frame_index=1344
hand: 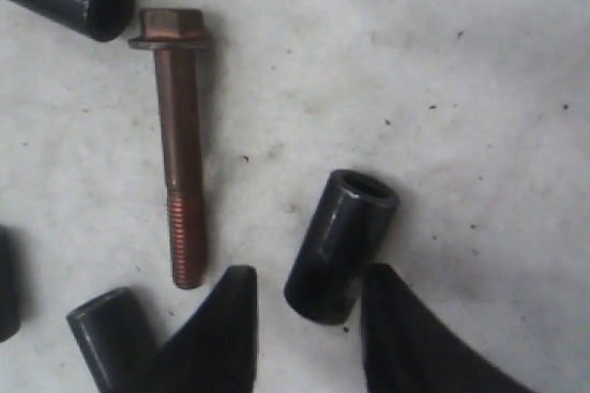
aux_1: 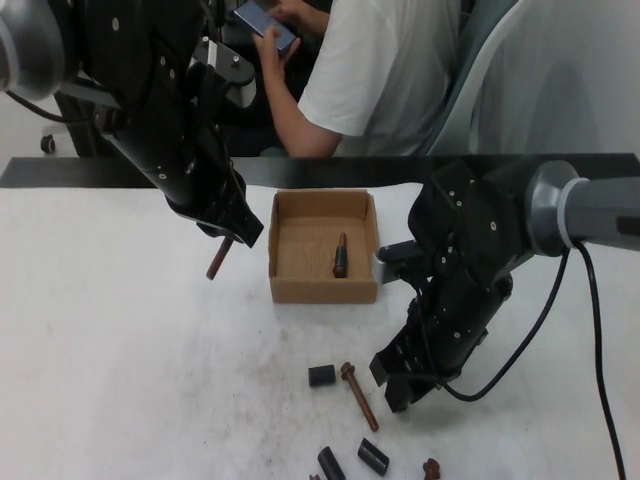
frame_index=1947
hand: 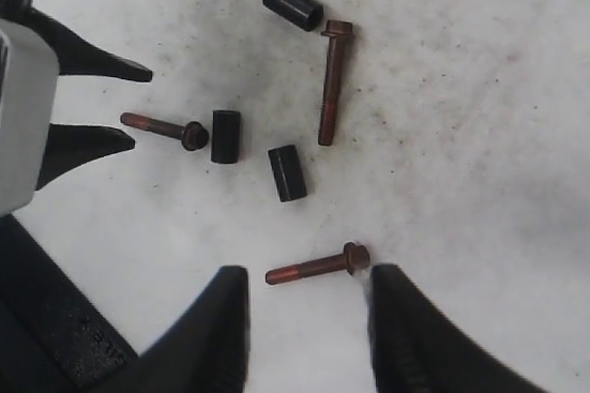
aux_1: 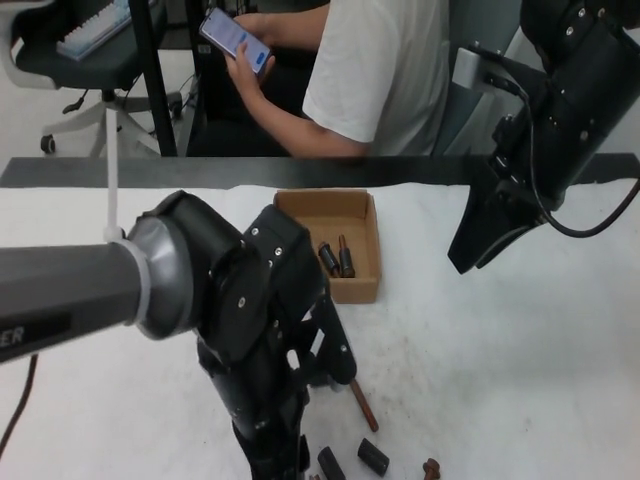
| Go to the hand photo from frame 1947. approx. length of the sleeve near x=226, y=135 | 3.4 cm |
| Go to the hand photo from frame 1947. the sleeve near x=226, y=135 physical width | 1.8 cm |
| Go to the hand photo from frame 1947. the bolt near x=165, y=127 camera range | 35.8 cm |
